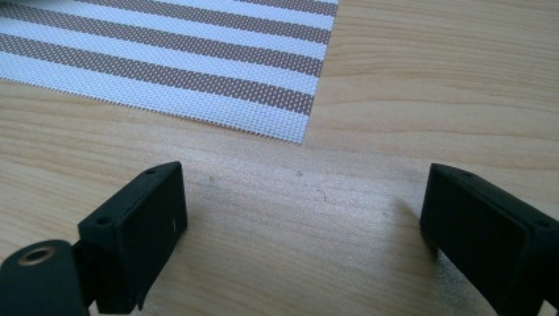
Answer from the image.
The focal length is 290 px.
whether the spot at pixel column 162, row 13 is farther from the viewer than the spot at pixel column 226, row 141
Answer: yes
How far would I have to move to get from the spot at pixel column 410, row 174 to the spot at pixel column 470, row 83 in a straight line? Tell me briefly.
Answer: That's roughly 0.061 meters.
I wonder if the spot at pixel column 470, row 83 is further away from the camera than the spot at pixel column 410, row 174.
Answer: yes
